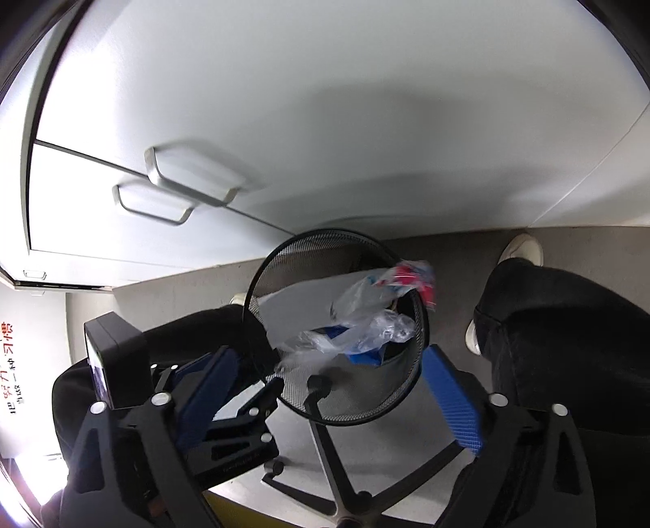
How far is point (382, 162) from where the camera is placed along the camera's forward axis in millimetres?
181

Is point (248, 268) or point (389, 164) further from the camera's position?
point (248, 268)

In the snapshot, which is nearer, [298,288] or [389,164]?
[389,164]

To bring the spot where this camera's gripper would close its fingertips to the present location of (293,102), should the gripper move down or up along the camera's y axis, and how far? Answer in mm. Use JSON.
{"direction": "up", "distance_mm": 132}

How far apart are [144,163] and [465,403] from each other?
0.237 metres

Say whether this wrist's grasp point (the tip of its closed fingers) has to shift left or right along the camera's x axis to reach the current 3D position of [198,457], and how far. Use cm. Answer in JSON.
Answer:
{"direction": "left", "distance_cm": 7.9}

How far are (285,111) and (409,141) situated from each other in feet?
0.286

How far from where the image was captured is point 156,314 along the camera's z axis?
87.1 centimetres

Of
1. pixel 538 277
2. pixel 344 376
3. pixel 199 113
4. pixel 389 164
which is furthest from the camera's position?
pixel 344 376

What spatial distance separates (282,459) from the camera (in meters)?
0.618

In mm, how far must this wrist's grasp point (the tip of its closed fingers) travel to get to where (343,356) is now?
455

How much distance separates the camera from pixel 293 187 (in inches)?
8.71

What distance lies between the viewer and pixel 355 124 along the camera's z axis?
13.2 cm

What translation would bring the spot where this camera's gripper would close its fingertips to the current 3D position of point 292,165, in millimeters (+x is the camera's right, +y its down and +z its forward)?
(-29, -126, 53)

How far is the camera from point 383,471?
1.635 ft

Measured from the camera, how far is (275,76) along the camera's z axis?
0.087 metres

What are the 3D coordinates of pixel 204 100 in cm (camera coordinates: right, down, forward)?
(-6.4, -9.4, 9.4)

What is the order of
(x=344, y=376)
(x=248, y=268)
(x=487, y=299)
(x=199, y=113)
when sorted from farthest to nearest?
1. (x=248, y=268)
2. (x=344, y=376)
3. (x=487, y=299)
4. (x=199, y=113)

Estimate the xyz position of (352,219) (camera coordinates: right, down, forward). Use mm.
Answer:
(34, -82, 337)

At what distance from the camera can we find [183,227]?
0.291 metres

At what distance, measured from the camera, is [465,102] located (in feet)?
0.325

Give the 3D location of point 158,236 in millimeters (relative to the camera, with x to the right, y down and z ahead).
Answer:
(-257, -64, 313)

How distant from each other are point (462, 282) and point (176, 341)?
54.8cm

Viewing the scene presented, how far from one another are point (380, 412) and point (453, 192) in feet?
0.869

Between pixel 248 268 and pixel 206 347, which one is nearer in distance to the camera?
pixel 206 347

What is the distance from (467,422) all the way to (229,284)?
28.17 inches

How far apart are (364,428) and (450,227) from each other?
49.3 centimetres
